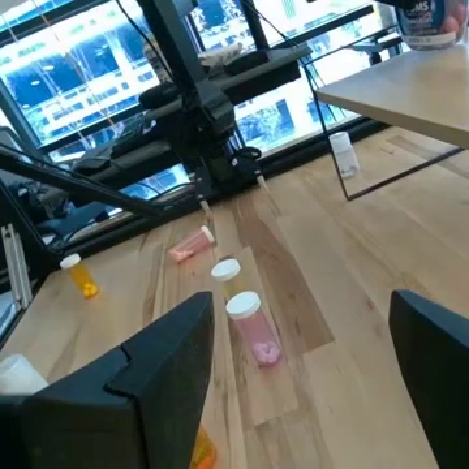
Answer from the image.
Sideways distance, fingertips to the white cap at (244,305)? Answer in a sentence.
The lateral move that lines the hand up with the white cap at (244,305) is 3.0cm left.
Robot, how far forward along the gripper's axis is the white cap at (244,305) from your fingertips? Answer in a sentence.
The along-axis distance from the fingertips to the white cap at (244,305) works out to 18.9cm.
